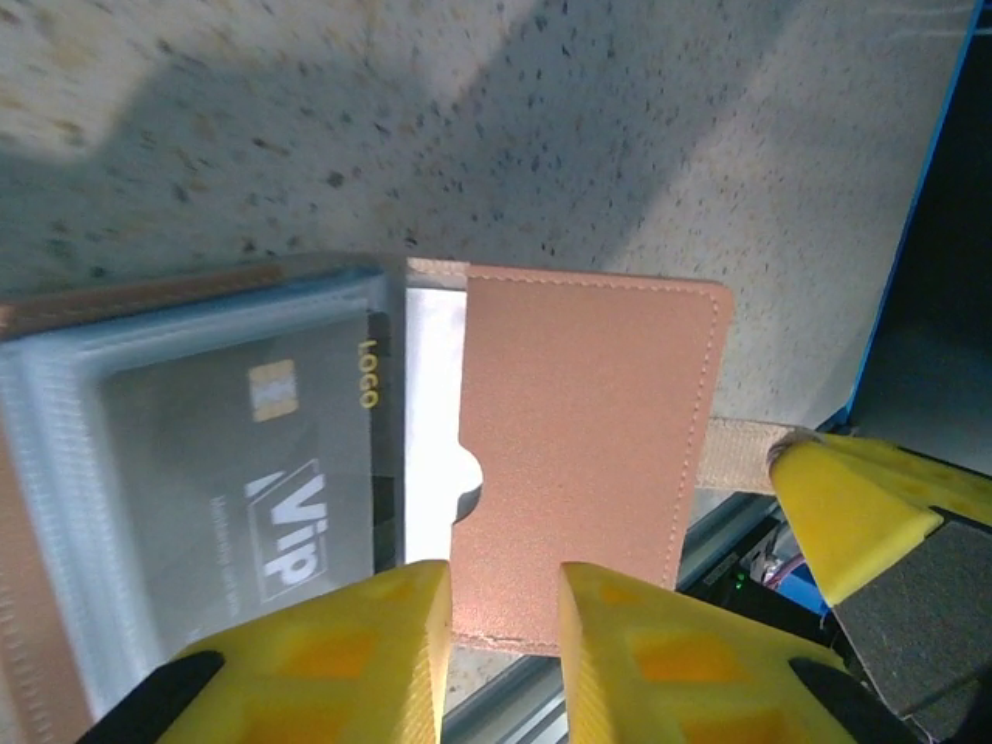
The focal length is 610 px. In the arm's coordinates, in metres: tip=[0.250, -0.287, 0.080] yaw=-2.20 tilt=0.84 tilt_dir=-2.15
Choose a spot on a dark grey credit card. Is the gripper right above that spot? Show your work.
Dark grey credit card: at (233, 465)
Where the gripper would land: (319, 465)
Offset right in the picture ≈ -0.017 m
Offset up in the picture ≈ 0.008 m
Picture right, in the arm's axes = (cos(yaw), sin(yaw)) = (cos(-2.20), sin(-2.20)) = (-0.589, -0.808)
Picture up, in the arm's axes = (-sin(yaw), cos(yaw)) = (0.808, -0.589)
Move = offset right × picture right + offset up × picture up = -0.017 × (-0.589, -0.808) + 0.008 × (0.808, -0.589) = (0.016, 0.009) m
Target = tip + move = (0.250, -0.287) + (0.016, 0.009) = (0.266, -0.278) m
Distance to move = √(0.016² + 0.009²) = 0.018 m
Lined up (within 0.02 m)? 0.018 < 0.02, so yes
